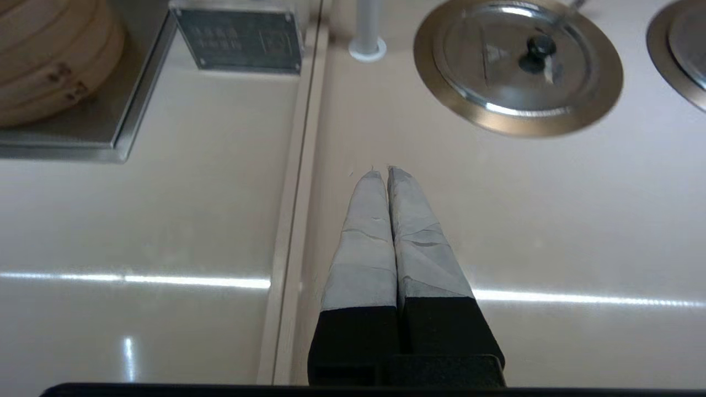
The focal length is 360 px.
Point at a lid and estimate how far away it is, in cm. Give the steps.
Pixel: (496, 60)
Edge pixels: (434, 59), (597, 59)
Size in pixels = 597 - 434 = 163 px
Physical size ≈ 24.2 cm
Depth = focal length × physical size / size in pixels = 360 × 24.2 / 163 = 53.4 cm
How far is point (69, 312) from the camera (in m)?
0.379
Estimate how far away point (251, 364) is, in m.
0.356
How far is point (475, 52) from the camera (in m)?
0.544
